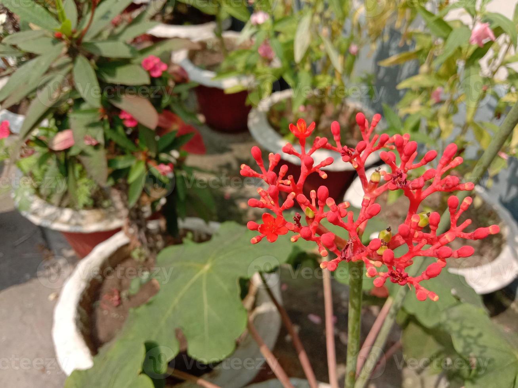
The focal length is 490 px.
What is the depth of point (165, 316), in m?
0.363
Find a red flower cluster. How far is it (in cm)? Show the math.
Position in the image: (373, 187)
Endpoints: (241, 173), (497, 231)
Size in the image = √((497 − 241)² + (231 − 173)²) = 262 px
True size ≈ 13.8 cm
Depth = focal length × true size ÷ size in the image = 490 × 13.8 ÷ 262 = 25.8 cm
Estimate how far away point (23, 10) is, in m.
0.353
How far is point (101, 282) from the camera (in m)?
0.482
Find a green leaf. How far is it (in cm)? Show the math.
Position in the image: (204, 292)
Endpoints: (121, 360), (282, 238)
Size in the image = √((282 − 121)² + (360 − 238)²) = 202 px
True size ≈ 15.3 cm
Depth = focal length × true size ÷ size in the image = 490 × 15.3 ÷ 202 = 37.1 cm
